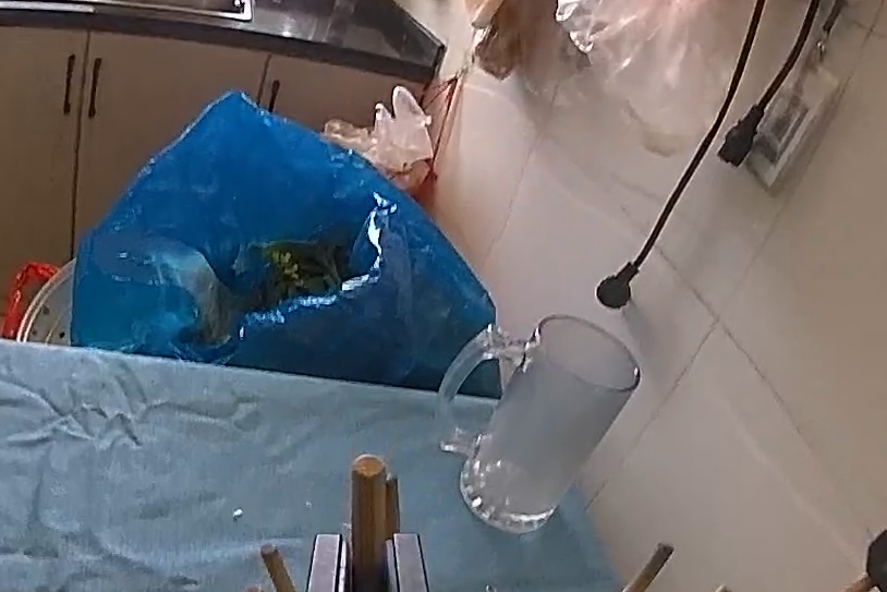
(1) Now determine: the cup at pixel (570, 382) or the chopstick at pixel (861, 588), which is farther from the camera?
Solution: The cup is the farther one.
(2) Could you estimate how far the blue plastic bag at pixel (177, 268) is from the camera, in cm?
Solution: About 70.8 cm from the camera.
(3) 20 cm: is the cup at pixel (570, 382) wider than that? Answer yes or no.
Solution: No
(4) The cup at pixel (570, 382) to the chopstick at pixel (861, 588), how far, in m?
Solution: About 0.264 m.
